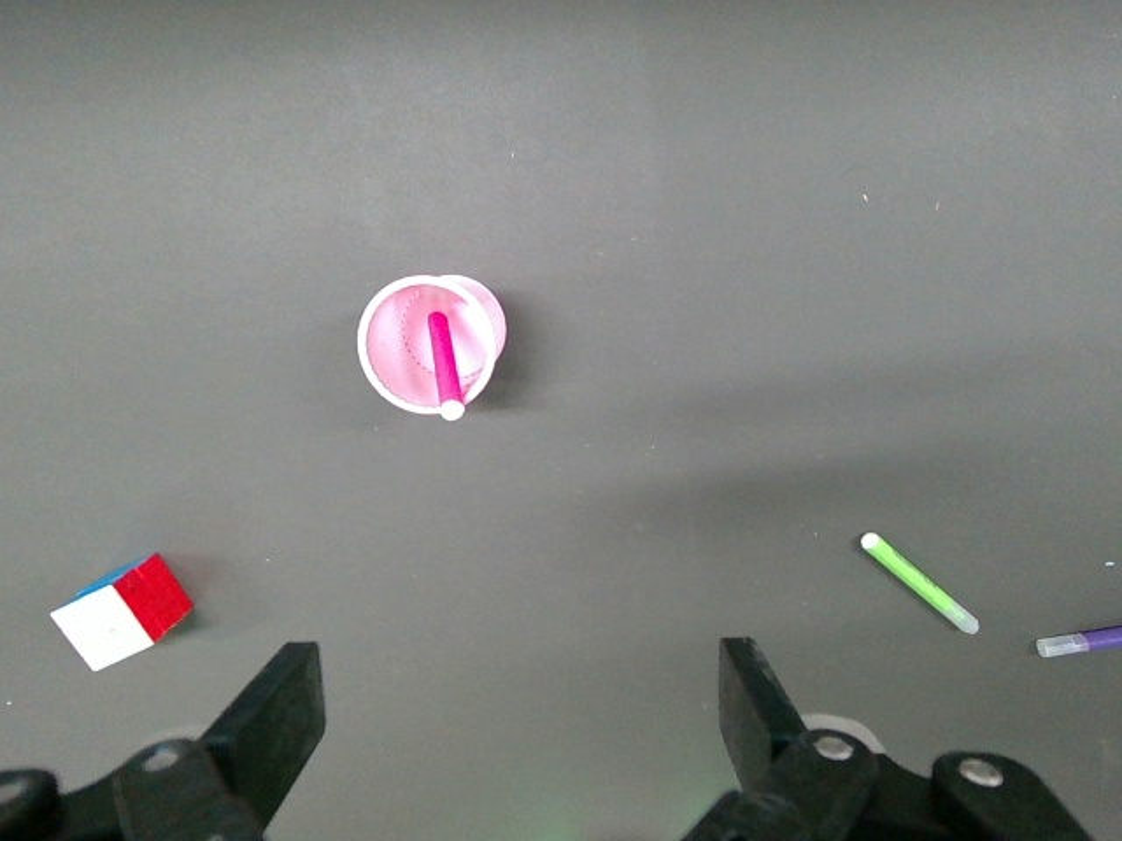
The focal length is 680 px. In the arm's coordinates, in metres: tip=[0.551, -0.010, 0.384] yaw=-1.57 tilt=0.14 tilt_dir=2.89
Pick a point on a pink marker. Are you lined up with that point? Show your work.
Pink marker: pixel (449, 393)
Spot straight below the gripper: (570, 396)
Offset right in the image ≈ -0.073 m
Offset up in the image ≈ 0.024 m
Image right, in the arm's axes = (cos(yaw), sin(yaw)) = (cos(-1.57), sin(-1.57)) = (0.001, -1.000)
Image up, in the arm's axes = (-sin(yaw), cos(yaw)) = (1.000, 0.001)
Move = offset right * image right + offset up * image up = -0.073 * (0.001, -1.000) + 0.024 * (1.000, 0.001) = (0.024, 0.073) m
Goal = tip + move = (0.551, -0.010) + (0.024, 0.073) = (0.575, 0.063) m
Length of the move = sqrt(0.024^2 + 0.073^2) = 0.077 m
Lined up (within 0.02 m)? 0.077 >= 0.02, so no
